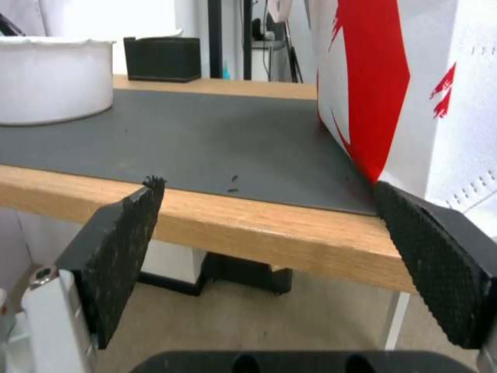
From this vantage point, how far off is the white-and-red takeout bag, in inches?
approx. 6.8 in
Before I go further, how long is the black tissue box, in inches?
approx. 8.9 in
